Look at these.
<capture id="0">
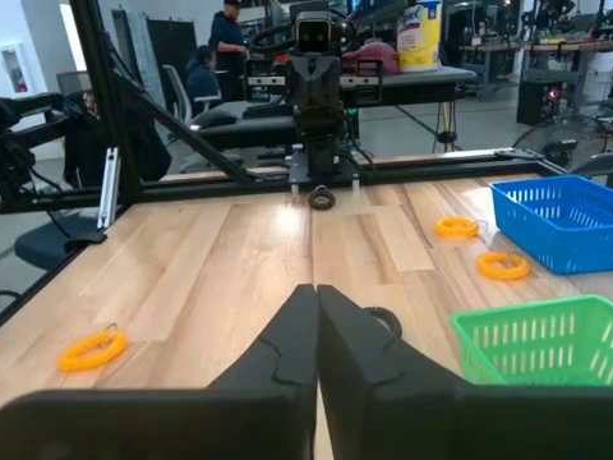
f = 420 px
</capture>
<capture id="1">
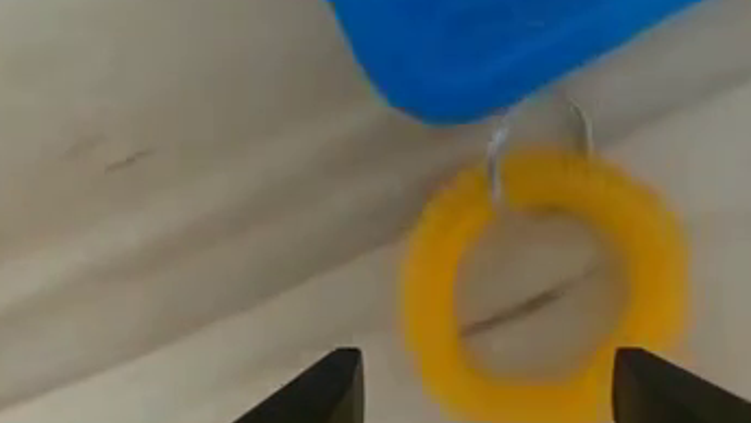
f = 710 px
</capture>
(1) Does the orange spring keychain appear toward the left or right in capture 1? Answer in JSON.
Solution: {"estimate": "right"}
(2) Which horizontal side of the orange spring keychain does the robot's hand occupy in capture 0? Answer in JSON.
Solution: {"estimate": "right"}
